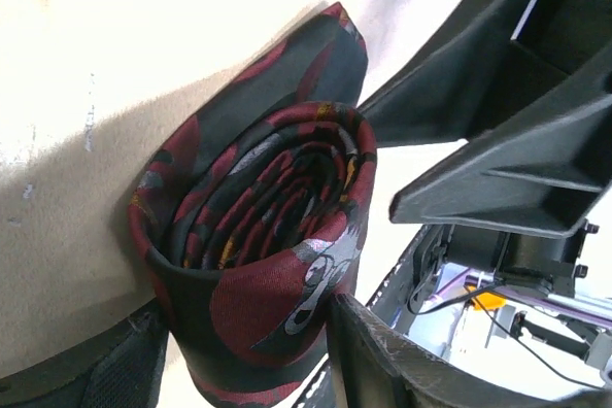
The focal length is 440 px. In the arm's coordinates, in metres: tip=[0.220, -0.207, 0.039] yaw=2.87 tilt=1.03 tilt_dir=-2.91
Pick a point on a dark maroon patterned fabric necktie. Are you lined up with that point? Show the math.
Dark maroon patterned fabric necktie: at (249, 204)
Spot straight below the gripper: (256, 303)
Gap right in the image ≈ 0.014 m
Gap up in the image ≈ 0.029 m
Image right, in the arm's axes = (cos(yaw), sin(yaw)) = (cos(2.87), sin(2.87)) = (-0.963, 0.268)
Image up, in the arm's axes = (-sin(yaw), cos(yaw)) = (-0.268, -0.963)
Move = gap right * image right + gap up * image up = 0.014 * (-0.963, 0.268) + 0.029 * (-0.268, -0.963) = (-0.021, -0.024) m
Goal = tip + move = (0.220, -0.207) + (-0.021, -0.024) = (0.199, -0.231) m
Length of the move = sqrt((-0.021)^2 + (-0.024)^2) = 0.032 m
Lined up (within 0.02 m)? 0.032 >= 0.02, so no
